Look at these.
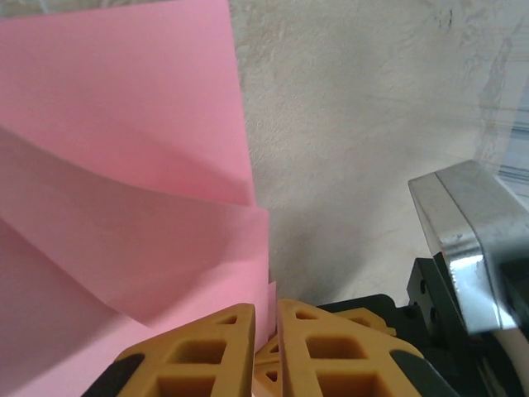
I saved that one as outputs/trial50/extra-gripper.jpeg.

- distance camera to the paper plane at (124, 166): 79mm.
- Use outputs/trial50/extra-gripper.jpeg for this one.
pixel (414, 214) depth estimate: 260mm.
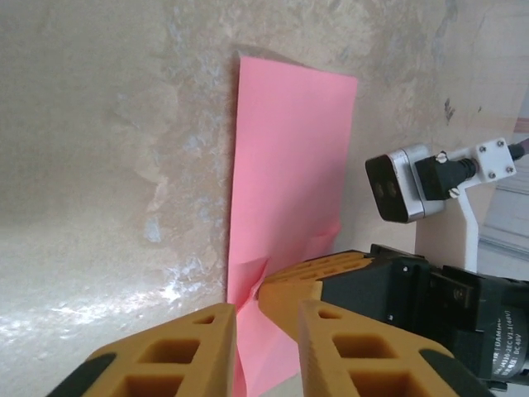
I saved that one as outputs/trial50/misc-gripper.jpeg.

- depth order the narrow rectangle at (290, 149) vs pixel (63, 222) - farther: The narrow rectangle at (290, 149).
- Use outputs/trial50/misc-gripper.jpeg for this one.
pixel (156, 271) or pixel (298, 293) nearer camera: Pixel (156, 271).
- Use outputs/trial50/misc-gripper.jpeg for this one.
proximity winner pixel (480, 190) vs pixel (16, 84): Pixel (16, 84).
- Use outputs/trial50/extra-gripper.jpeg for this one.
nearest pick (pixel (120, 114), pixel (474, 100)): Pixel (120, 114).
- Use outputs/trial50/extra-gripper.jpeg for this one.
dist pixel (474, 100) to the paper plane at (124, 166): 322mm.
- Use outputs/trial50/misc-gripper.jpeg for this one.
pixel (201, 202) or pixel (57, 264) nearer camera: Pixel (57, 264).
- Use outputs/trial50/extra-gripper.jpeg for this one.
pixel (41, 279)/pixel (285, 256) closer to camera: Pixel (41, 279).
